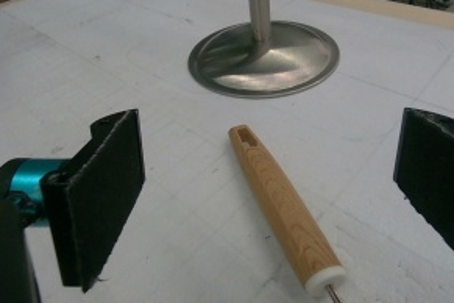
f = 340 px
Input: Would you mind estimating how wide the light wooden handle at pixel 308,252 is?
Output: roughly 0.8 inches
